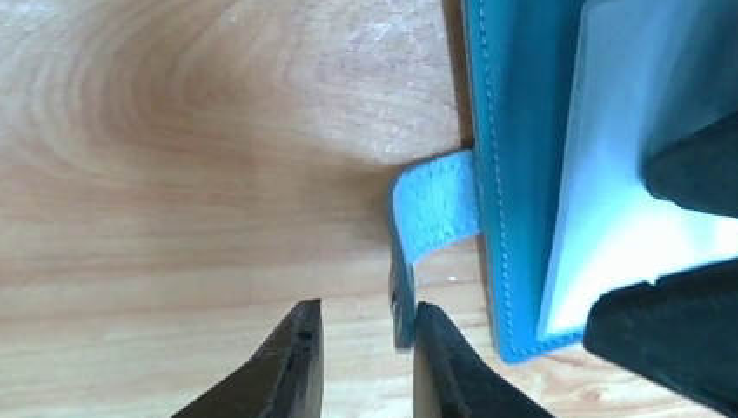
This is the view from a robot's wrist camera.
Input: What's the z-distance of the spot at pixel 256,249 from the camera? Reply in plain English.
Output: The depth of the spot at pixel 256,249 is 6.6 inches.
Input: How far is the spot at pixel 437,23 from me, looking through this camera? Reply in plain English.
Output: In camera coordinates, the spot at pixel 437,23 has a depth of 6.2 inches.
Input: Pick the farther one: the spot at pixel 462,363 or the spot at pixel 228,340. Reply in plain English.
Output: Ranking the spot at pixel 462,363 and the spot at pixel 228,340 by depth, the farther comes out as the spot at pixel 228,340.
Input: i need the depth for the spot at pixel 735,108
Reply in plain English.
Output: The camera's distance to the spot at pixel 735,108 comes out to 7.0 inches.
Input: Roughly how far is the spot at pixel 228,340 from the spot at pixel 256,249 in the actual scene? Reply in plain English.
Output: The spot at pixel 228,340 and the spot at pixel 256,249 are 0.9 inches apart.
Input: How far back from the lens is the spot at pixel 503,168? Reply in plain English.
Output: In camera coordinates, the spot at pixel 503,168 has a depth of 6.8 inches.
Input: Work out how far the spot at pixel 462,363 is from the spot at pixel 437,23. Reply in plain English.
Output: The 3D distance between the spot at pixel 462,363 and the spot at pixel 437,23 comes to 3.1 inches.
